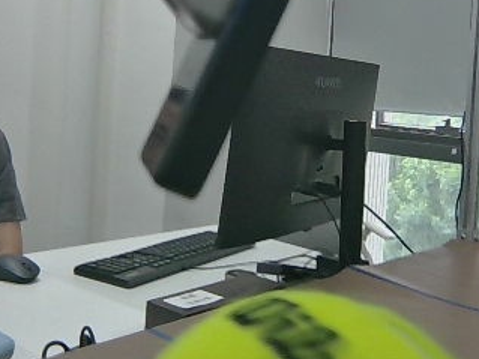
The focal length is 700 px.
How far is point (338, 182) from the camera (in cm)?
134.4
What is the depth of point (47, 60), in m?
2.609
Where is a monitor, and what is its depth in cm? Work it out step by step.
Position in the image: (289, 181)
Opposite edges: (289, 232), (308, 53)
Size in pixels = √((308 − 289)² + (232 − 53)²) = 180 px
Physical size ≈ 31.4 cm
Depth = focal length × physical size / size in pixels = 700 × 31.4 / 180 = 122.1 cm
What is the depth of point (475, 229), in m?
1.377
